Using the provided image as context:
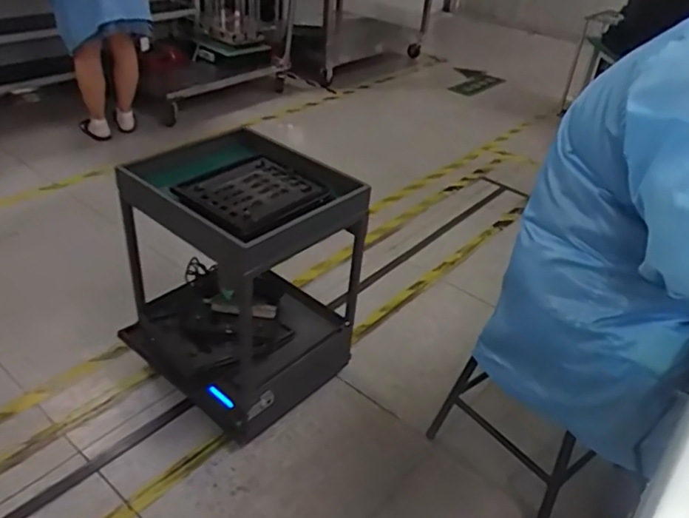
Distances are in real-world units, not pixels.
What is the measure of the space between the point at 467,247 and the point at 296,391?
3.410 ft

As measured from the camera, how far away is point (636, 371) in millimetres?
931

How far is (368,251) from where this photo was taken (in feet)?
6.97

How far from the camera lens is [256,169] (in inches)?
52.56

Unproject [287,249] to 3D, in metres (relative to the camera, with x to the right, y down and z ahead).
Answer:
(-0.112, -0.020, 1.128)

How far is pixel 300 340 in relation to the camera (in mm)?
1469

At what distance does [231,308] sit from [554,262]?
78.3cm

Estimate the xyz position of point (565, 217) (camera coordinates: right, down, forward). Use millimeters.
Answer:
(368, -68, 962)

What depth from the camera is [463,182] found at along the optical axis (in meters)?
2.76

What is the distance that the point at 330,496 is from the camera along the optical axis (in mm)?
1300

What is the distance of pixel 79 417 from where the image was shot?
1.39 meters

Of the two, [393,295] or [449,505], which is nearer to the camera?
[449,505]

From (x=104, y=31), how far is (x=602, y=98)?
6.326ft

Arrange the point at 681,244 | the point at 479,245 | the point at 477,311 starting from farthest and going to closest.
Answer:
the point at 479,245 > the point at 477,311 > the point at 681,244

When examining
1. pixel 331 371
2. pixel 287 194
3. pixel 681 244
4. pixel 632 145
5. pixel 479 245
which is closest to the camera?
pixel 681 244

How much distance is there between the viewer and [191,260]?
142.6 centimetres

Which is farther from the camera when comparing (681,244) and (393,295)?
(393,295)

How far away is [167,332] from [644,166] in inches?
41.54

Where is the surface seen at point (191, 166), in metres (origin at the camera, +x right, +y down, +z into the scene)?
(-0.344, -0.206, 1.294)

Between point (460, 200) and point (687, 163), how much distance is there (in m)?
1.83

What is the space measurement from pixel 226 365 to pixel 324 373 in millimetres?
286

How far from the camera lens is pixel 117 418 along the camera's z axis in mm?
1422

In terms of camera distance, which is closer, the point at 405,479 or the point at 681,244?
the point at 681,244
